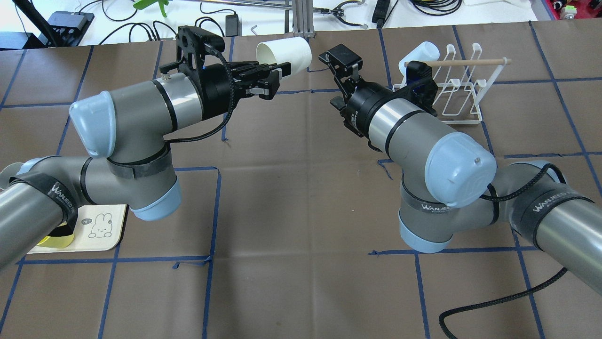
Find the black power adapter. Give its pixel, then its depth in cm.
(233, 23), 121.6 cm
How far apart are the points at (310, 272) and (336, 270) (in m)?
0.06
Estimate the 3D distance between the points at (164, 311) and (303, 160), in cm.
49.1
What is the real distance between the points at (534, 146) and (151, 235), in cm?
101.8
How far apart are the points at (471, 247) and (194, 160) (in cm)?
74.1
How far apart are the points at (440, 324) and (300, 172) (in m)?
0.48
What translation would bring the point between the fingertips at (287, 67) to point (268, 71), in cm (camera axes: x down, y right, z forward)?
2.0, -2.9, -4.4
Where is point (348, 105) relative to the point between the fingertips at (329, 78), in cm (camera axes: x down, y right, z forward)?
6.8, 1.9, -10.4
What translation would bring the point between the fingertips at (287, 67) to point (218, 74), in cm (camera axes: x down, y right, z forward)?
4.4, -9.4, -10.9
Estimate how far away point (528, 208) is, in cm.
39.8
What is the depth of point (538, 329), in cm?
69.7
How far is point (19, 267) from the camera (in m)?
0.81
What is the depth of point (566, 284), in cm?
73.5
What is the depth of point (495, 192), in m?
0.43
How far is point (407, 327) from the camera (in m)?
0.71
